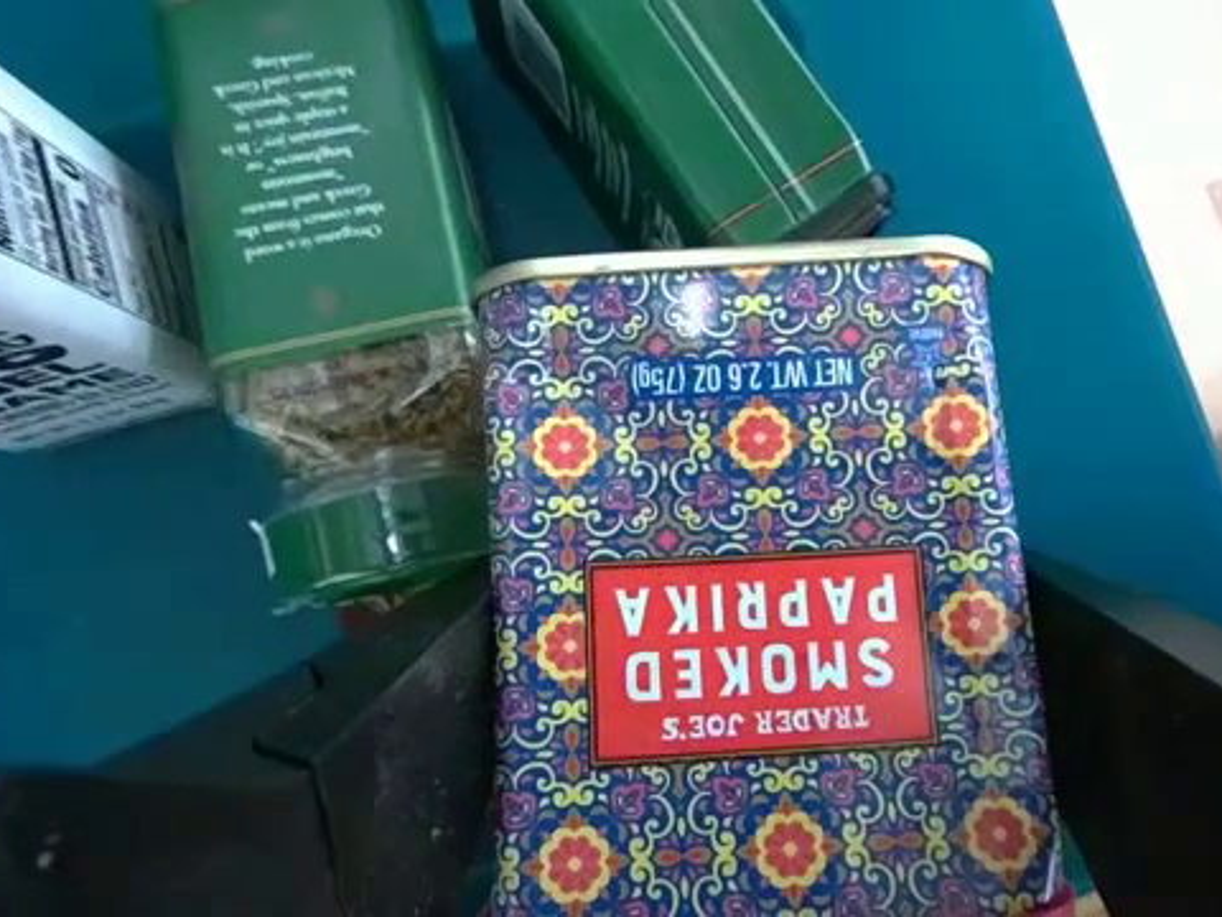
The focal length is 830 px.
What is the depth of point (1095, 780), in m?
0.084
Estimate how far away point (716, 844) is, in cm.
8.2
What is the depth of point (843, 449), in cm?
9.0
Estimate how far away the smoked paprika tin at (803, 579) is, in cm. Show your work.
True size ~ 5.6 cm
Edges: (494, 587), (1021, 574)
Size in the image = sqrt((1021 - 494)**2 + (587 - 574)**2) = 527 px
Distance = focal length * true size / size in the image = 830 * 5.6 / 527 = 8.8 cm
